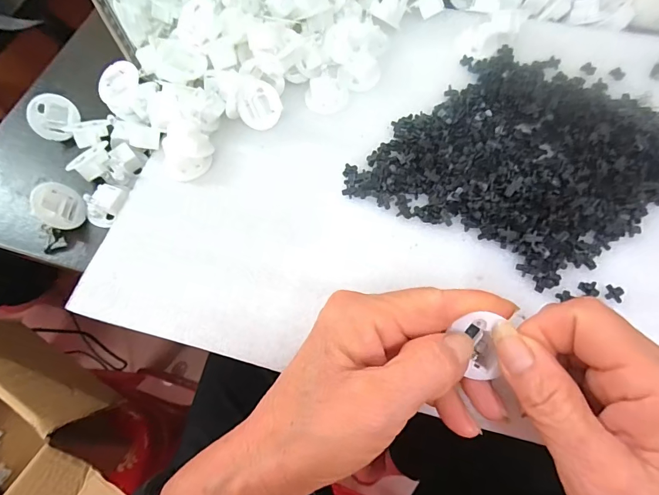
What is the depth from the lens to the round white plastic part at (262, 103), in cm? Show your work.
Opposite edges: (259, 79), (259, 130)
Physical size parallel to the image plane ≈ 3.7 cm
Size in pixels = 130 − 79 = 51 px
Focal length ≈ 400 px
Depth = focal length × physical size ÷ size in pixels = 400 × 3.7 ÷ 51 = 29.0 cm
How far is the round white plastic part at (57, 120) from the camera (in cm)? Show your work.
Opposite edges: (26, 117), (81, 117)
Physical size parallel to the image plane ≈ 4.1 cm
Size in pixels = 81 − 26 = 55 px
Depth = focal length × physical size ÷ size in pixels = 400 × 4.1 ÷ 55 = 29.8 cm
